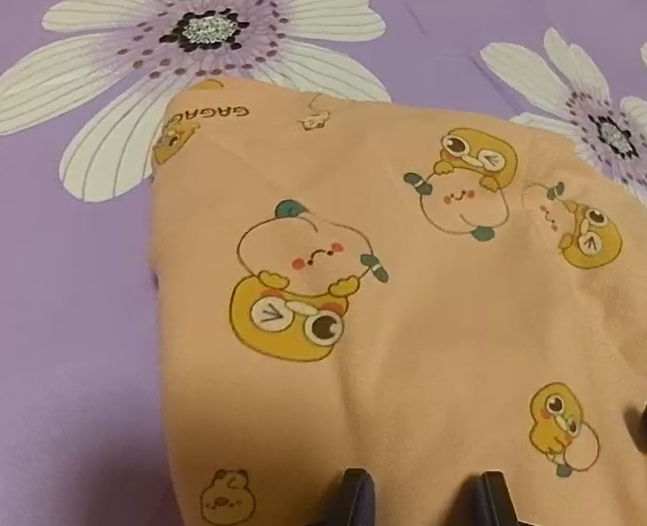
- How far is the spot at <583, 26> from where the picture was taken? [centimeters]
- 41.5 cm or so.
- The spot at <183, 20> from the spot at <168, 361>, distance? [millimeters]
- Straight line: 233 mm.
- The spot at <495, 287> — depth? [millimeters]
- 156 mm from the camera.
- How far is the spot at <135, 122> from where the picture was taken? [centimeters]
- The spot at <135, 122> sits about 21.8 cm away.
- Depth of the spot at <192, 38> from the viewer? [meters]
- 0.266 m or so.
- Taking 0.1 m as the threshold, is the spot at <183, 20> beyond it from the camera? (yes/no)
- Yes
